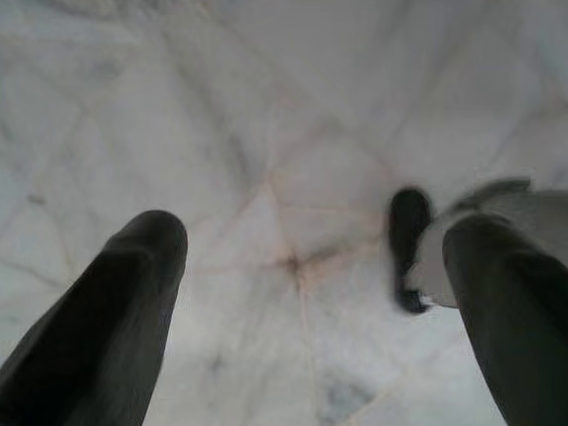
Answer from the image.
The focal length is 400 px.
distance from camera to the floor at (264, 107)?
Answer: It's 61.3 cm away.
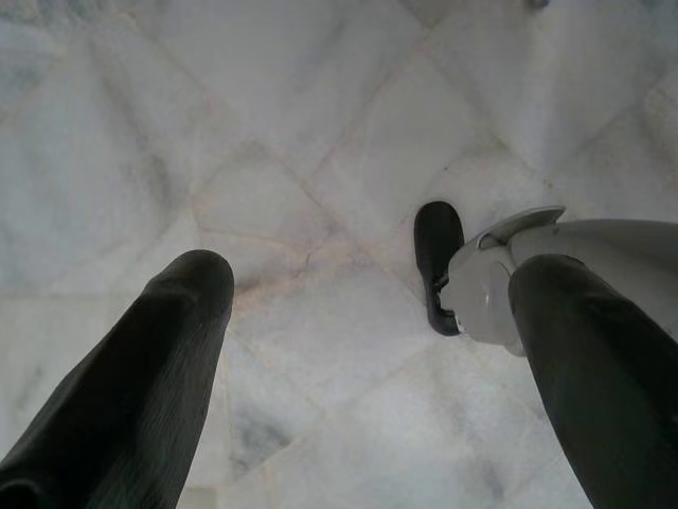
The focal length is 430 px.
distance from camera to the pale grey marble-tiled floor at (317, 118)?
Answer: It's 61.2 cm away.
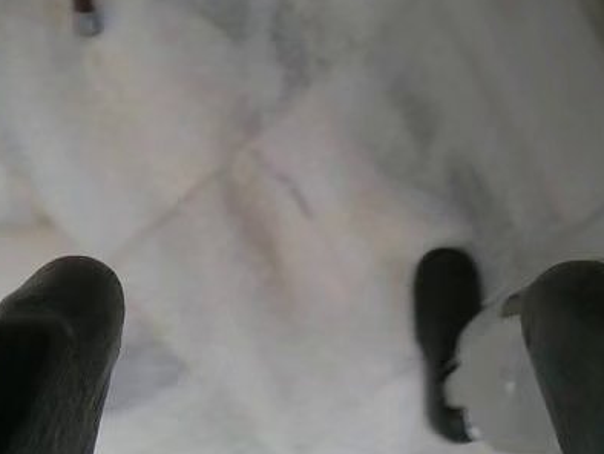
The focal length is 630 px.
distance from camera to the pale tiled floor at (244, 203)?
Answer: It's 63.0 cm away.
